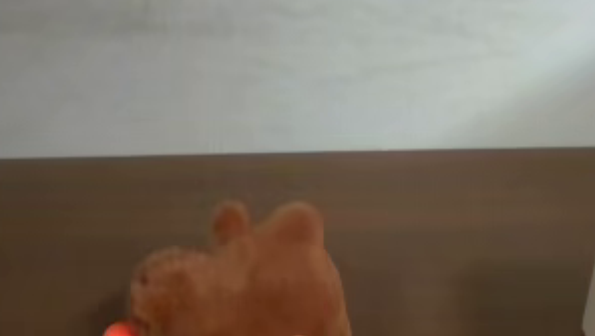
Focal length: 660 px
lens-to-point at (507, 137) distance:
0.620 m
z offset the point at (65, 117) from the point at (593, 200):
0.107 m
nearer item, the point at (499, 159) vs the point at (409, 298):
the point at (409, 298)
